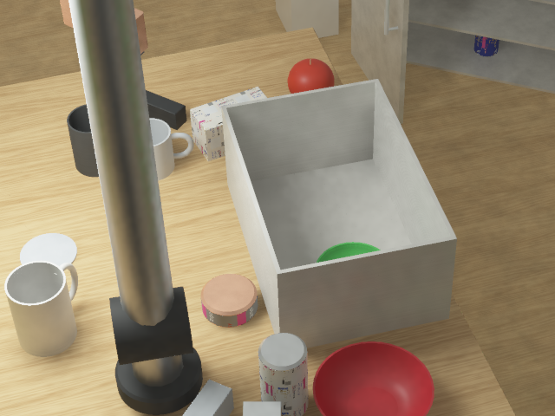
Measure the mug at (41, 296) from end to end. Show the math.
Real span ≈ 14.1 cm
Edge pixels: (41, 261), (41, 356)
Apparent span = 356 - 261 = 95 px
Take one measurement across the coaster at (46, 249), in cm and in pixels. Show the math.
Real span ≈ 8.8 cm
Edge pixels: (22, 249), (76, 249)
Apparent span = 76 - 22 = 54 px
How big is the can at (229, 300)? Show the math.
Real span ≈ 8.3 cm
Edge pixels: (201, 300), (257, 300)
Apparent span = 257 - 201 = 56 px
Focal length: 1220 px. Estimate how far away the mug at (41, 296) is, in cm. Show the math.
Distance = focal length × real span / apparent span = 1220 × 14.1 / 95 = 181.1 cm
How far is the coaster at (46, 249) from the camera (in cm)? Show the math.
Distance = focal length × real span / apparent span = 1220 × 8.8 / 54 = 198.8 cm
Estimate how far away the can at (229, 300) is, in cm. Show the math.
Distance = focal length × real span / apparent span = 1220 × 8.3 / 56 = 180.8 cm
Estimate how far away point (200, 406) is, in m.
1.672
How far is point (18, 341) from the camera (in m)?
1.826
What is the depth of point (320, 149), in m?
2.051
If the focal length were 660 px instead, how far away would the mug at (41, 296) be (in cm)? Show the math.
Distance = focal length × real span / apparent span = 660 × 14.1 / 95 = 98.0 cm
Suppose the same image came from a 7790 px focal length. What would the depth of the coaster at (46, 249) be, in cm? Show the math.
Distance = focal length × real span / apparent span = 7790 × 8.8 / 54 = 1269.5 cm
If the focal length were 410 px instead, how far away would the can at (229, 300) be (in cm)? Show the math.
Distance = focal length × real span / apparent span = 410 × 8.3 / 56 = 60.8 cm
